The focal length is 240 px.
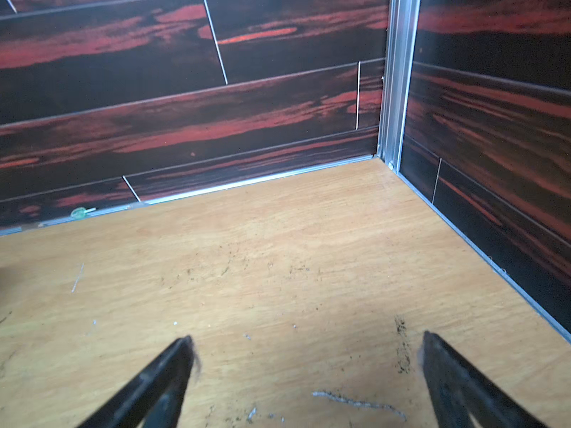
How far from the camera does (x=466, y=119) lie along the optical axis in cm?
28.9

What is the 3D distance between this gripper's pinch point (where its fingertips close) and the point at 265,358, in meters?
0.128

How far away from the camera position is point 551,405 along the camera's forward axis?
0.485ft

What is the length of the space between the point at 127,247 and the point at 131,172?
6.23 inches

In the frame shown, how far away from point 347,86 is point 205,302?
0.387m

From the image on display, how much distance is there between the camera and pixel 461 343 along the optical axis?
186 mm

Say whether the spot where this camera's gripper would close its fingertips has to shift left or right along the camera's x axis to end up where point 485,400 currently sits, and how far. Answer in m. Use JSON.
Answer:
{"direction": "right", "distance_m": 0.041}

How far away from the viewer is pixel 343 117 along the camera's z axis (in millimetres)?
444

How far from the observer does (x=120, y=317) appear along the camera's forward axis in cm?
26.6

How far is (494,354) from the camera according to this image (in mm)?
176

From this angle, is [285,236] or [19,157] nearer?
[285,236]

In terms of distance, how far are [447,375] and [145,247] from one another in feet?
1.233

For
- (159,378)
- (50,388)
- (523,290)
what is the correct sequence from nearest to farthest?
(159,378)
(50,388)
(523,290)

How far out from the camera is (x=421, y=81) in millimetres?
358

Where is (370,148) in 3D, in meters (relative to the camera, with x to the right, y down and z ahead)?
(0.177, -0.126, 0.483)

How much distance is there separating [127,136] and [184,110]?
106mm

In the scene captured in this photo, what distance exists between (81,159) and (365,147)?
51.6 centimetres

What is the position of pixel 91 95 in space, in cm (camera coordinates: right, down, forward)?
(-28.8, -16.6, 37.6)

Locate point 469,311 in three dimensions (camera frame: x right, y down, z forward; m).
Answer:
(0.164, 0.081, 0.204)

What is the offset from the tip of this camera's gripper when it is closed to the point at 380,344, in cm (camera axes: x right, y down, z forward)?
(7.4, 5.2, 10.2)

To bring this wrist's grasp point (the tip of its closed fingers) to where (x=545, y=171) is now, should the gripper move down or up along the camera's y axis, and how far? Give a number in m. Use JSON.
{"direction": "up", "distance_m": 0.088}

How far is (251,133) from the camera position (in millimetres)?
441

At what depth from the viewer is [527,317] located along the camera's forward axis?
0.625 feet

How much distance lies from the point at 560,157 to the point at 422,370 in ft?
0.820

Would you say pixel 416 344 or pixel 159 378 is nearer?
pixel 159 378

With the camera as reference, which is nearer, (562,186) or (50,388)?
(562,186)

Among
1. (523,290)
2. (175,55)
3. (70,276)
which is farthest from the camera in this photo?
(175,55)
